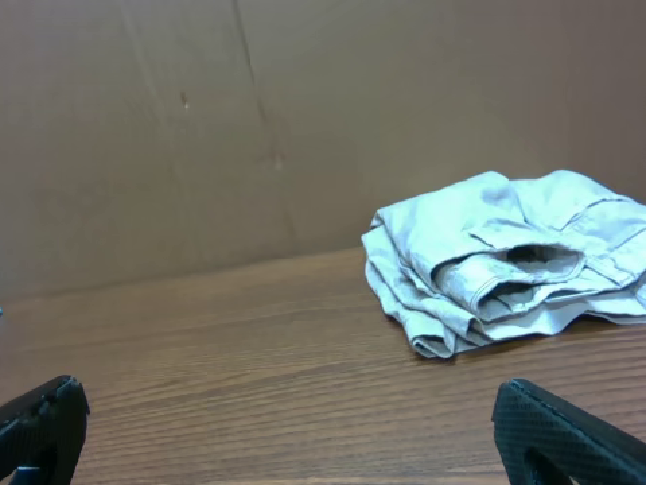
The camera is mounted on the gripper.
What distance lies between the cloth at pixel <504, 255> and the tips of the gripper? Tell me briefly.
The gap is 38.7 cm.
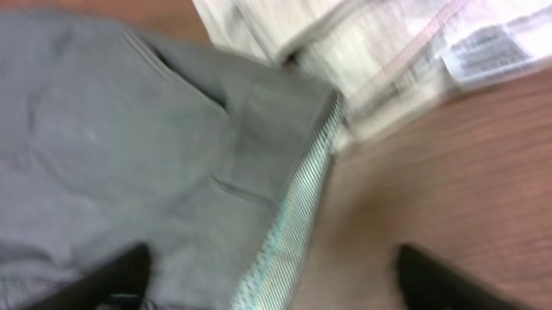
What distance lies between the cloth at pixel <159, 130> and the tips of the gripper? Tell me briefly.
The gap is 18.4 cm.
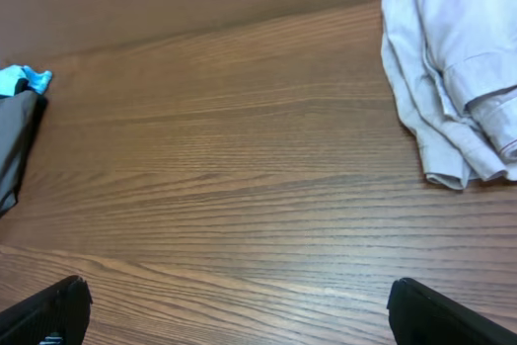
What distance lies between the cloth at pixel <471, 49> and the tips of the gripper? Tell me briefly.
The gap is 31.9 cm.
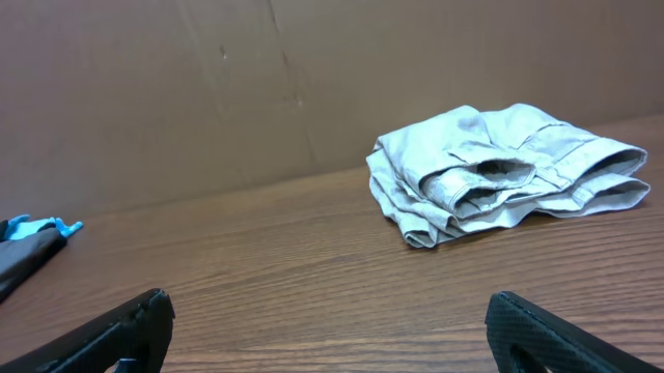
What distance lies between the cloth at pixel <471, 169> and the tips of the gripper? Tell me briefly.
The gap is 36.8 cm.
